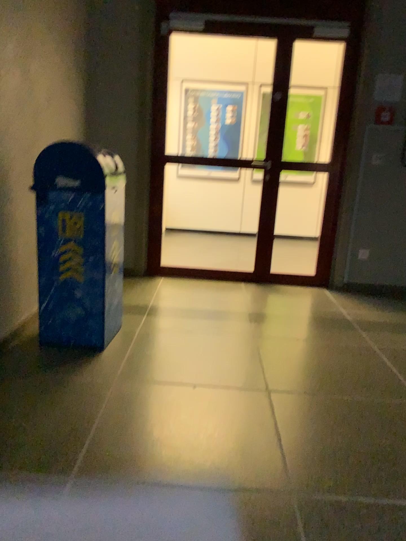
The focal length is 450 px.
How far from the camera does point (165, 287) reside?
151 inches

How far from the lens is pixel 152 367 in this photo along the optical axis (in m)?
2.33

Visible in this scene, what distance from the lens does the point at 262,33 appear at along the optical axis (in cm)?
364

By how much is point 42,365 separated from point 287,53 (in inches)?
122

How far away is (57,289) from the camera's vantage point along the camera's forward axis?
2.38 meters

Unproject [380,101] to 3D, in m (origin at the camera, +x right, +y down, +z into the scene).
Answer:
(1.46, -1.34, 3.68)

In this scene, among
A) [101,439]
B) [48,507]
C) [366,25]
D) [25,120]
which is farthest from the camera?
[366,25]

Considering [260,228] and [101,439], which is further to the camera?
[260,228]

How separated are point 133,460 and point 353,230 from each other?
3.00m

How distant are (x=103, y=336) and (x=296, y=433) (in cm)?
121

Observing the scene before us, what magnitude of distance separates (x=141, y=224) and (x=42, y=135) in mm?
1438

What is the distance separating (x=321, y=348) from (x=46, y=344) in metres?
1.60

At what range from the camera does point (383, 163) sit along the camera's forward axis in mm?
3773

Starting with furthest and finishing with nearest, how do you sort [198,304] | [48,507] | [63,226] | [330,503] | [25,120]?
[198,304]
[25,120]
[63,226]
[330,503]
[48,507]

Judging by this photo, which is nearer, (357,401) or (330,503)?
(330,503)

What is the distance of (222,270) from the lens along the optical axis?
4203 millimetres

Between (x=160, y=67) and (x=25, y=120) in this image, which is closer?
(x=25, y=120)

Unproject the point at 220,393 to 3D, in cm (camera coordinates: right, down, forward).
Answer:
(8, 60, 210)

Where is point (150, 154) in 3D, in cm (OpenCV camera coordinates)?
(-45, -95, 388)

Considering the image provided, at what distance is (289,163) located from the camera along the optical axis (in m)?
3.97

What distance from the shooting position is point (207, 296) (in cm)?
367

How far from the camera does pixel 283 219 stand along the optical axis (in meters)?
4.86

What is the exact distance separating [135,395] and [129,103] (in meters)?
2.64
